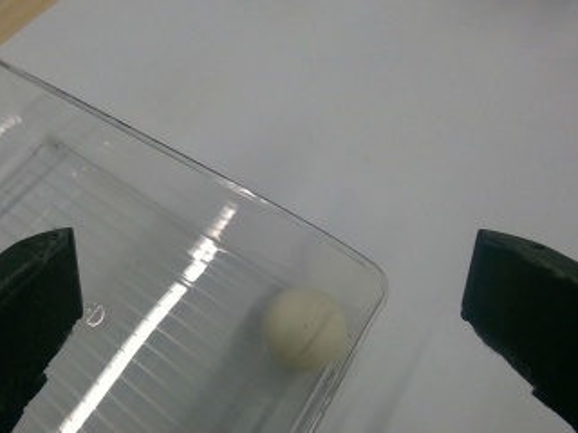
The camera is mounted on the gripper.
Can you estimate how wide the white ball at (304, 320) actually is?
=> ~1.5 inches
What distance separates the white ball at (304, 320) from the camera?
=> ~7.0 inches
